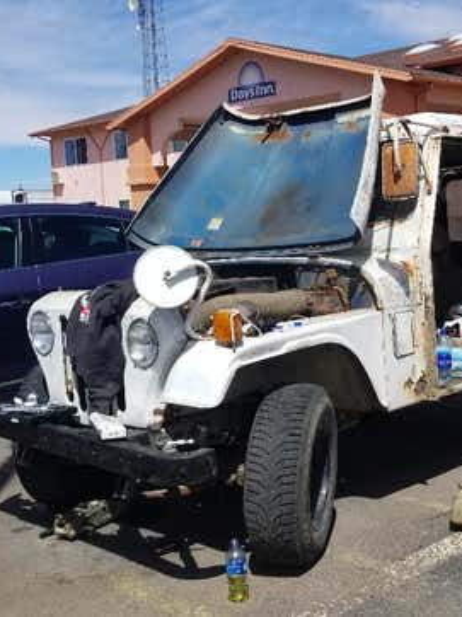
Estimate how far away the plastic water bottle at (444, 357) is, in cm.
523.0
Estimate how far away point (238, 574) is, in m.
3.805
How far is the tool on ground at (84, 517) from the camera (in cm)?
460.5
